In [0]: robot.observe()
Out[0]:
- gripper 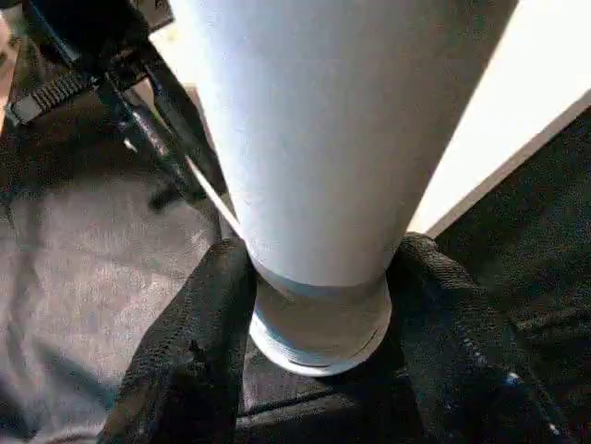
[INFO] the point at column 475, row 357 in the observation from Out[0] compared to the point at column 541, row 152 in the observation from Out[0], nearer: the point at column 475, row 357 in the observation from Out[0]
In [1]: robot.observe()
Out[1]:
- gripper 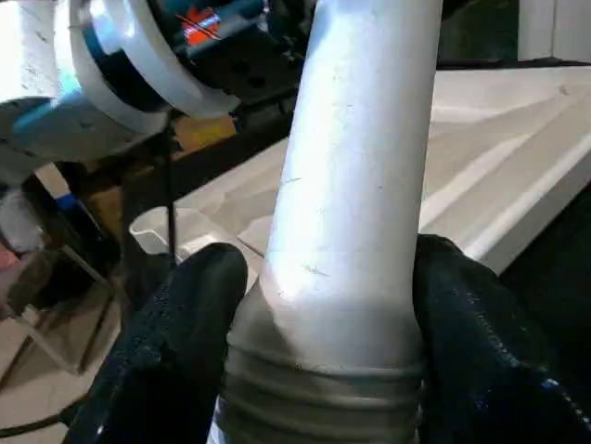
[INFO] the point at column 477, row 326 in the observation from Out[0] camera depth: 7 centimetres
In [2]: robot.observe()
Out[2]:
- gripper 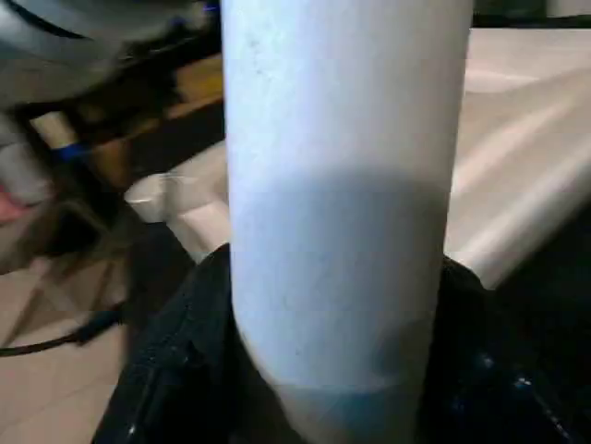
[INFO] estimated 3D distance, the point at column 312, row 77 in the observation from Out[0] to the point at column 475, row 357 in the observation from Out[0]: 5 centimetres
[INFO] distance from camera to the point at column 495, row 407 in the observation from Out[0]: 6 centimetres
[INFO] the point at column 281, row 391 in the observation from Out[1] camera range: 7 centimetres
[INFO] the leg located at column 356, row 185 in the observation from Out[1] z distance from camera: 9 centimetres
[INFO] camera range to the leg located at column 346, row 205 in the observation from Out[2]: 6 centimetres
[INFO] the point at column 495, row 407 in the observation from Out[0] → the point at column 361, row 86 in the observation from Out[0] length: 6 centimetres
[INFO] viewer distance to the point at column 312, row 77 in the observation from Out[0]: 4 centimetres
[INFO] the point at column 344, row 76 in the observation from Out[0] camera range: 4 centimetres
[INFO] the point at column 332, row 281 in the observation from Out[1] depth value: 8 centimetres
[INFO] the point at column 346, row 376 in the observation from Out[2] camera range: 7 centimetres
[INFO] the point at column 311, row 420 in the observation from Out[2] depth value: 7 centimetres
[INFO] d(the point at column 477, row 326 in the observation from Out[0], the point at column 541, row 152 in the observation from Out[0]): 16 centimetres
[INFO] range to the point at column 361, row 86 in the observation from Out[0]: 4 centimetres
